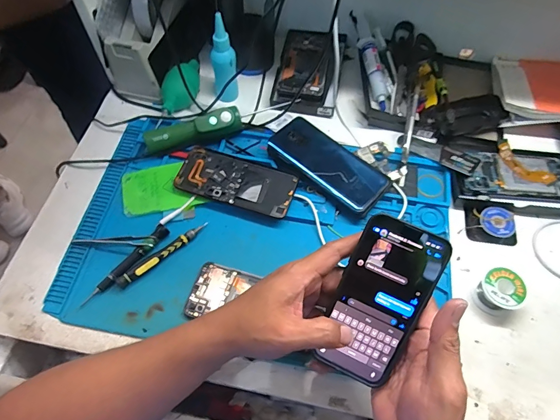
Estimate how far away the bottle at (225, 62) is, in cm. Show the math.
Opposite edges: (216, 12), (230, 102)
Actual span parallel to the image plane: about 13.0 cm
Span in pixels = sqrt((230 - 216)^2 + (102 - 12)^2) = 91 px
Focal length: about 360 px
Depth = focal length * actual span / span in pixels = 360 * 13.0 / 91 = 51.4 cm
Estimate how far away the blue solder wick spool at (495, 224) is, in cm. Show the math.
Opposite edges: (479, 222), (515, 222)
Actual span parallel to the image plane: about 4.8 cm
Span in pixels = 515 - 479 = 36 px
Depth = focal length * actual span / span in pixels = 360 * 4.8 / 36 = 48.0 cm
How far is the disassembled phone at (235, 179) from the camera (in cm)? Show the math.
Opposite edges: (180, 168), (292, 200)
Actual span parallel to the image plane: about 15.8 cm
Span in pixels = sqrt((292 - 180)^2 + (200 - 168)^2) = 116 px
Depth = focal length * actual span / span in pixels = 360 * 15.8 / 116 = 49.0 cm
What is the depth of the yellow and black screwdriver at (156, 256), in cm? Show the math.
Opposite edges: (117, 285), (207, 224)
Actual span parallel to the image plane: about 13.5 cm
Span in pixels = sqrt((207 - 117)^2 + (285 - 224)^2) = 109 px
Depth = focal length * actual span / span in pixels = 360 * 13.5 / 109 = 44.6 cm
